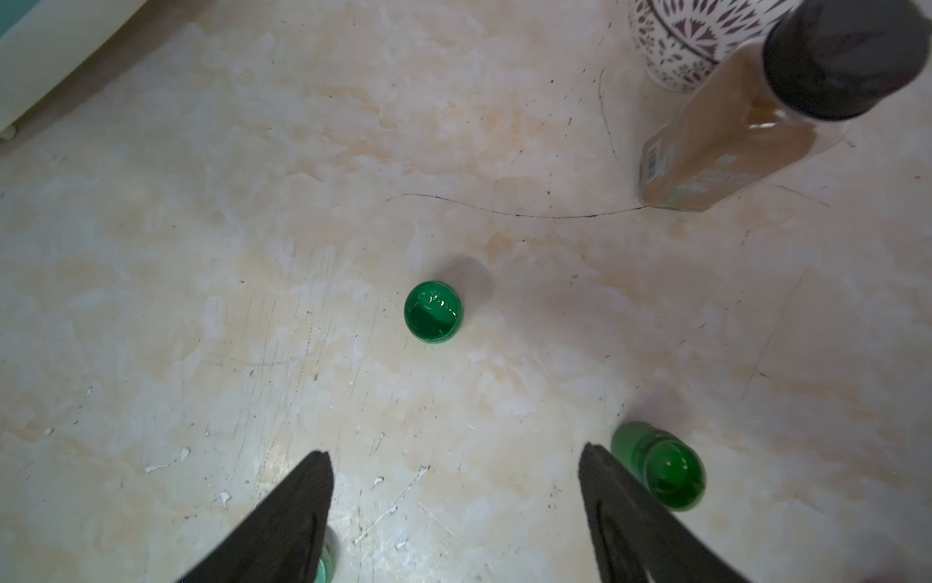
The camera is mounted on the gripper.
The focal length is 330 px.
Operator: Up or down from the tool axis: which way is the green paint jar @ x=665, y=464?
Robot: Down.
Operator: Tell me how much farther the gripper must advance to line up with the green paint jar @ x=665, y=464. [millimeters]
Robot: 44 millimeters.
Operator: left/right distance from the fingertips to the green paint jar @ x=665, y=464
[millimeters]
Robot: Right: 103 millimeters.
